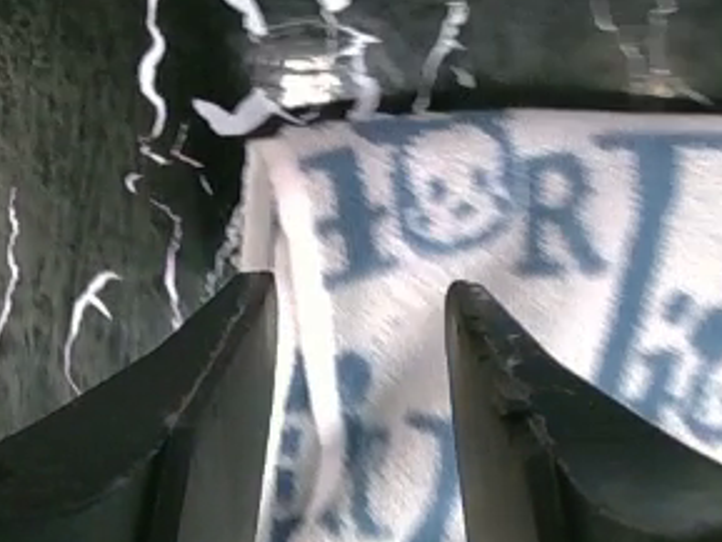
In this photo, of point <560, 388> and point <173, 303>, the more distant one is point <173, 303>.
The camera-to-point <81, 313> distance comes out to 202mm.
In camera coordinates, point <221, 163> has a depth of 199mm.
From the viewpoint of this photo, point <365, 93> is 202mm away.
